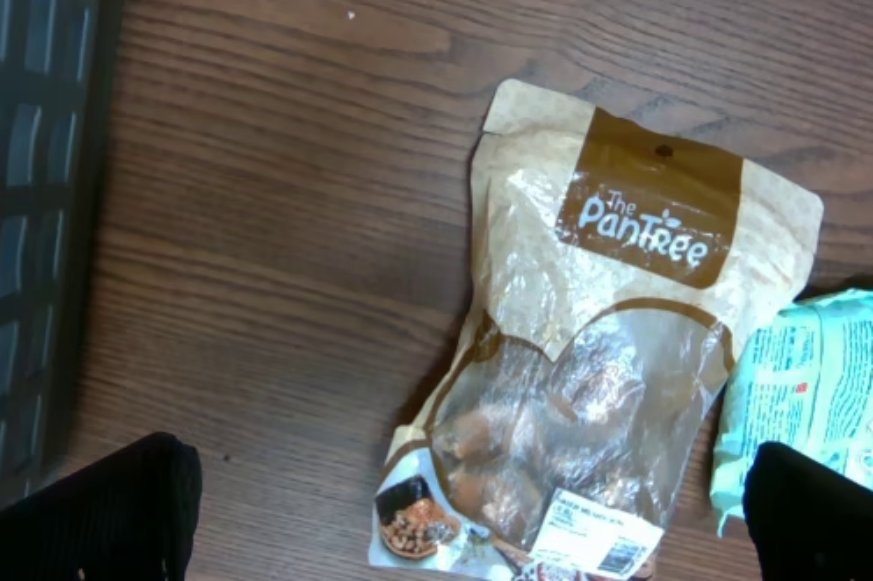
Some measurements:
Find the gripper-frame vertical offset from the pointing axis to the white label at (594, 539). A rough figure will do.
down: 6 in
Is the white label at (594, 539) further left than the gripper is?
no
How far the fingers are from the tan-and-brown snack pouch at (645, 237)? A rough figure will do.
6 in
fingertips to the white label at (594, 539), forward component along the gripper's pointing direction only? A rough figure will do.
4 in
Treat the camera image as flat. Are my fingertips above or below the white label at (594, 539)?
above
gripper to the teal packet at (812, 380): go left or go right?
right
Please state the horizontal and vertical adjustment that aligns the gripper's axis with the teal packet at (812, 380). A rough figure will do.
right: 6 in, down: 3 in
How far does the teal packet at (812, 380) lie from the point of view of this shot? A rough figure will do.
10 in
